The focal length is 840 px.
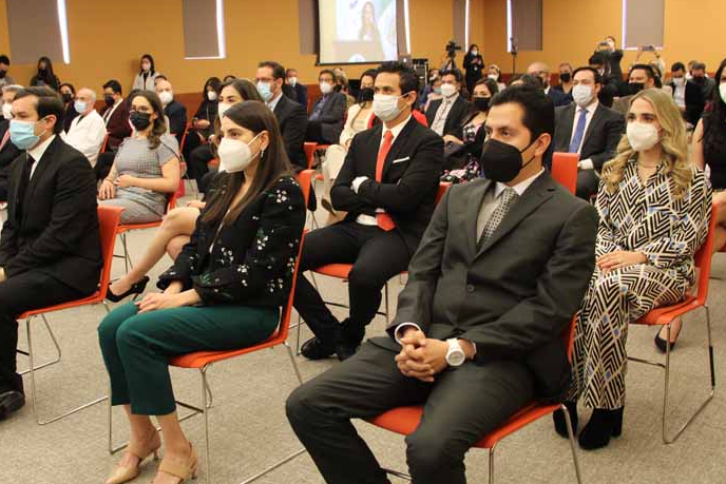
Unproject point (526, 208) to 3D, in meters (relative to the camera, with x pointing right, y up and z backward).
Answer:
(0.45, 0.09, -2.34)

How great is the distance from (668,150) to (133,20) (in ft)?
36.8

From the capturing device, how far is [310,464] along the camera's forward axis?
2975 millimetres

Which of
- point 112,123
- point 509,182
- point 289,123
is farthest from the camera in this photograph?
point 112,123

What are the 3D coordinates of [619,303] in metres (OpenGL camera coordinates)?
(0.90, -0.21, -2.97)

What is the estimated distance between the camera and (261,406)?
350 centimetres

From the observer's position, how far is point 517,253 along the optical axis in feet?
7.56

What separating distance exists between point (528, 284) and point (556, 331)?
15cm

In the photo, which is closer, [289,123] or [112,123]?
[289,123]

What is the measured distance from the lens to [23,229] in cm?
348

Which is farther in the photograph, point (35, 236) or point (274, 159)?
point (35, 236)

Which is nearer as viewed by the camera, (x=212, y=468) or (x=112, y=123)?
(x=212, y=468)

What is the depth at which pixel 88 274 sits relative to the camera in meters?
3.42

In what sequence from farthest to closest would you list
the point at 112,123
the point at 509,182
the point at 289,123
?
the point at 112,123, the point at 289,123, the point at 509,182

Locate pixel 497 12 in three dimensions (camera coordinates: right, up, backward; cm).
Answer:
(344, 590, -2188)

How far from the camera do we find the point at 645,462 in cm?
292

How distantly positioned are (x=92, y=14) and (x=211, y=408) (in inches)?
406

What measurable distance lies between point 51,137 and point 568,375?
2399 millimetres

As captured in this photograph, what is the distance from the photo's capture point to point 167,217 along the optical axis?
433cm

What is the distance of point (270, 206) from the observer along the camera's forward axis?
112 inches

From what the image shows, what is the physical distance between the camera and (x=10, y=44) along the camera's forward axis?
11.5 metres

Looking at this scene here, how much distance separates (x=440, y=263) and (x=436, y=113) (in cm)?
466

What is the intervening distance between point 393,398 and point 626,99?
4870mm
